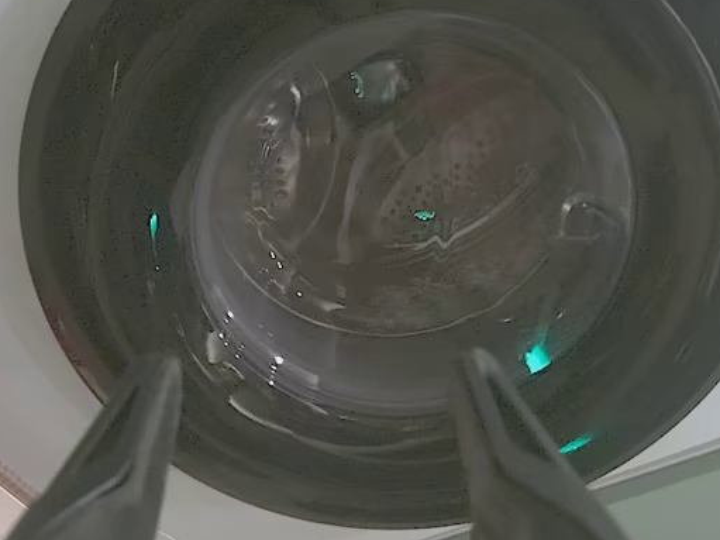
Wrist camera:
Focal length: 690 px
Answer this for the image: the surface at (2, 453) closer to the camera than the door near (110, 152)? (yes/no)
No

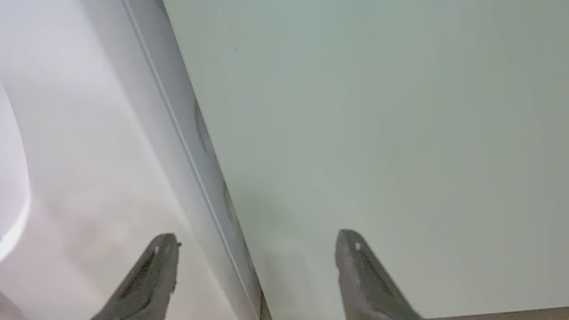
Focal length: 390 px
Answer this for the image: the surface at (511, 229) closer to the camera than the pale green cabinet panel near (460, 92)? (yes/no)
No

